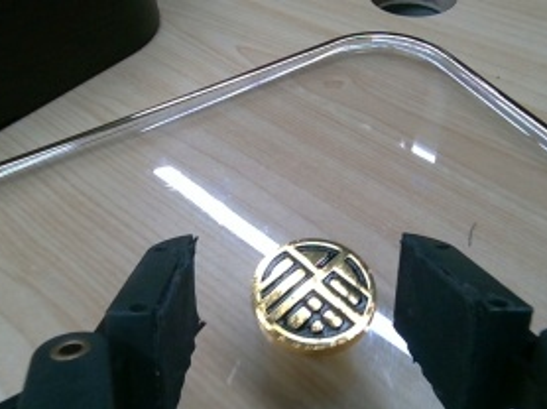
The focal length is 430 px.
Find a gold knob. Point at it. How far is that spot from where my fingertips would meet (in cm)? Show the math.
Where the fingertips would meet: pixel (294, 260), depth ≈ 11.2 cm
Gold knob: pixel (313, 295), depth ≈ 11.2 cm
Ahead = object depth - fingertip depth = 11.2 - 11.2 = 0.0 cm
Right of the fingertips ≈ 0.5 cm
Down from the fingertips ≈ 0.9 cm
Total distance = sqrt(ahead^2 + right^2 + down^2) = sqrt(0.0^2 + 0.5^2 + 0.9^2) = 1.0 cm
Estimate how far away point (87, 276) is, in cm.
15.5
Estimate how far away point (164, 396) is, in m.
0.071
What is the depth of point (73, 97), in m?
0.218
